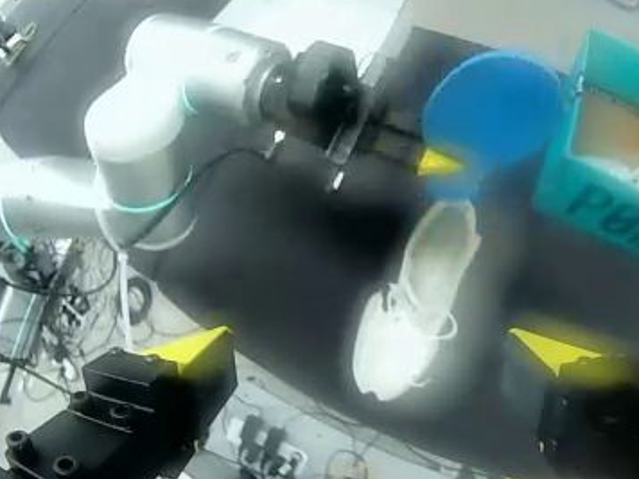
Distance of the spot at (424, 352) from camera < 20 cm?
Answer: nope
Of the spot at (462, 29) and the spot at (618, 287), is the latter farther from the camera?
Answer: nope
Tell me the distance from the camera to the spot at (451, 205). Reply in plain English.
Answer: Along the camera's viewing axis, the spot at (451, 205) is 44.9 cm out.
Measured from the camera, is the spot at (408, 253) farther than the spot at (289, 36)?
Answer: nope
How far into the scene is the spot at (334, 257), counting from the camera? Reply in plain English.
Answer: The distance between the camera and the spot at (334, 257) comes out to 57.3 cm.
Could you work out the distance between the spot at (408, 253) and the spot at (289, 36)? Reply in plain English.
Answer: In the real scene, the spot at (408, 253) and the spot at (289, 36) are separated by 44.7 cm, point to point.
